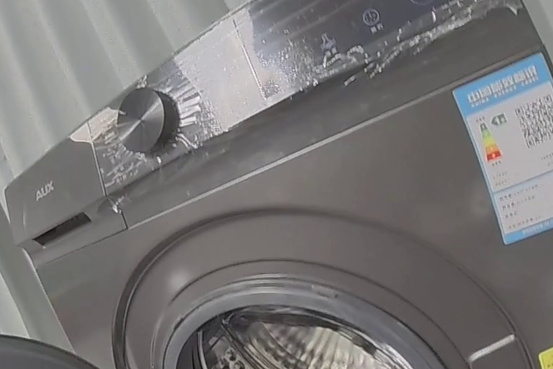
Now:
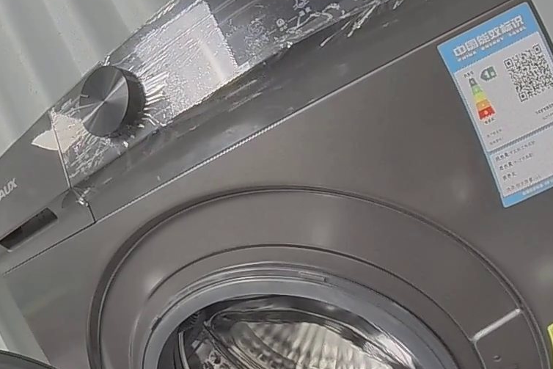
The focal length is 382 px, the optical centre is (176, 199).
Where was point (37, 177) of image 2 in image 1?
[73, 182]
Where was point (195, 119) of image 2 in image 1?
[224, 144]
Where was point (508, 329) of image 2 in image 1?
[502, 353]
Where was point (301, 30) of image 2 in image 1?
[327, 70]
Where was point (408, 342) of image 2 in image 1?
[409, 358]
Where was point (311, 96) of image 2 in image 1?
[332, 130]
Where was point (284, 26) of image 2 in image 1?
[311, 64]
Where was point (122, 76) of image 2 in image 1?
[159, 98]
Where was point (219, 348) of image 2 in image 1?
[235, 345]
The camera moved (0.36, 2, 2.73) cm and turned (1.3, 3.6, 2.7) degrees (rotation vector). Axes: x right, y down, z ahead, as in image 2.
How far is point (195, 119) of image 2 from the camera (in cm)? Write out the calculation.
Match in image 1: (224, 144)
Lens distortion: small
Corrected for the turn = (224, 144) rotated by (-1.3, -3.6, -2.7) degrees = (197, 151)
Shift in y = 151 − 119 = 32 px
Pixels from centre = 151 − 199 = -48 px
Depth = (focal length × move down − pixels from centre × move ahead) ÷ shift = (382 × 2 − (-48) × 2.73) ÷ 32 = (764 − (-131.04)) ÷ 32 = 895.04 ÷ 32 = 28.0 cm
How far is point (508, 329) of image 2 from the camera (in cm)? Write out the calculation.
Match in image 1: (502, 353)
Lens distortion: too large to triangulate
Estimated depth ≈ 21.3 cm
